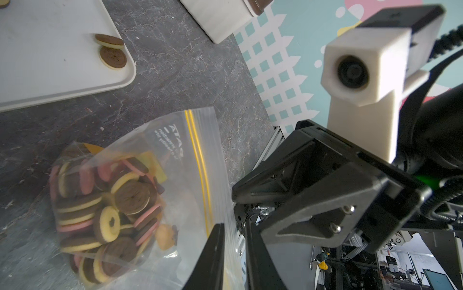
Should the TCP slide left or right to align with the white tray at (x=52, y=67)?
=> Left, no doubt.
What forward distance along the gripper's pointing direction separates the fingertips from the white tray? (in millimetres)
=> I'd say 135 mm.
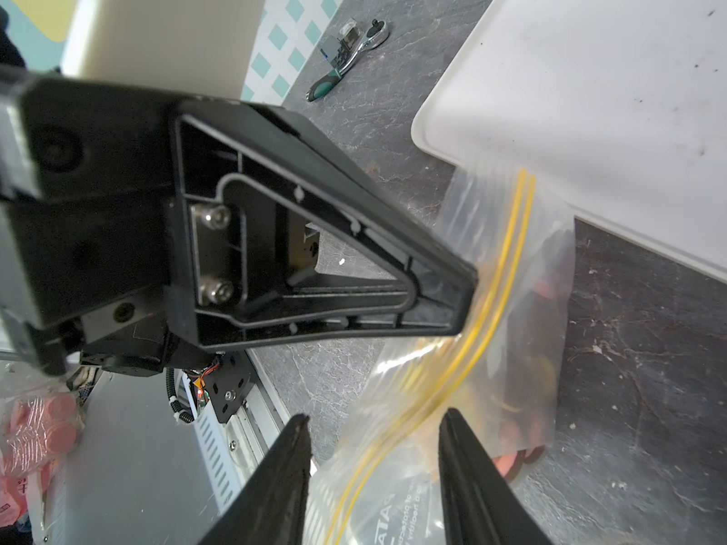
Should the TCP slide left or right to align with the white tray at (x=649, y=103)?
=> Right, no doubt.
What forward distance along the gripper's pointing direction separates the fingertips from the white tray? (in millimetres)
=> I'd say 184 mm.
